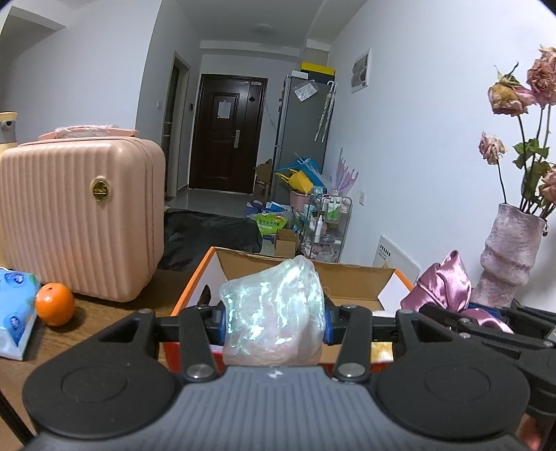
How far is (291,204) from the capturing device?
2694 millimetres

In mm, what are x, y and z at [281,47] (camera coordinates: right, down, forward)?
(79, -3057, 3509)

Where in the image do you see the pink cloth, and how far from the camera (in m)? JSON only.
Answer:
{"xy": [444, 281], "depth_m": 0.160}

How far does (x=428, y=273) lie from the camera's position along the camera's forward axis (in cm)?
17.7

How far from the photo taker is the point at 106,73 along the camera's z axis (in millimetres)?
1819

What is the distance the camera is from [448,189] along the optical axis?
34.36 inches

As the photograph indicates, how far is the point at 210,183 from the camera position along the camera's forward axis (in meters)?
4.537

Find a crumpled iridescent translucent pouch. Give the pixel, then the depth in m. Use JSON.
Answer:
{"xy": [275, 309], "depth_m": 0.111}

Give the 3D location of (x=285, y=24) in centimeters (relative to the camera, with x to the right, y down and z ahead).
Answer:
(11.1, -279.6, 268.5)

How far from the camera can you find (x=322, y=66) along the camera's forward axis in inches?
100.61

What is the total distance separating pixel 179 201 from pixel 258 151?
1.640 meters

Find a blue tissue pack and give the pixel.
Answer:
[15,312]

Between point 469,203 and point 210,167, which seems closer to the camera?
point 469,203

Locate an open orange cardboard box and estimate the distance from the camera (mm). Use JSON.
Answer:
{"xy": [195, 281], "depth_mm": 309}

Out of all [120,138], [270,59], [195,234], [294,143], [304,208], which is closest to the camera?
[120,138]

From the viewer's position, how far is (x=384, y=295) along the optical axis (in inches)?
16.96

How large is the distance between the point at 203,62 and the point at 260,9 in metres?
1.749

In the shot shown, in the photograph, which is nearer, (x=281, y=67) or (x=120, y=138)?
(x=120, y=138)

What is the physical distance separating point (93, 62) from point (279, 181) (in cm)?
249.2

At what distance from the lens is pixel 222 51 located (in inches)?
141.93

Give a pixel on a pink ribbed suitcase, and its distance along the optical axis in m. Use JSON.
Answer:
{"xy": [80, 215], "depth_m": 0.264}

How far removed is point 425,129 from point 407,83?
368 mm
